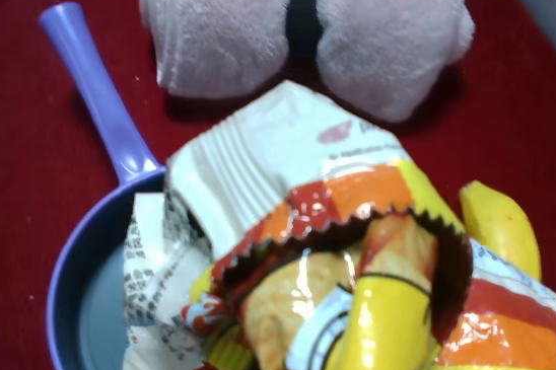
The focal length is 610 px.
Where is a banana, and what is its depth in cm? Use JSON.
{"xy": [499, 228], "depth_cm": 32.9}
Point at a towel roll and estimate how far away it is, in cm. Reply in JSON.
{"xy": [306, 24], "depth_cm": 33.3}
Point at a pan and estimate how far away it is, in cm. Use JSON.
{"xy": [64, 299], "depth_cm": 30.0}
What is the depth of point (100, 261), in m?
0.324
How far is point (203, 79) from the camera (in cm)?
34.4
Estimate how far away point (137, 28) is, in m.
0.385
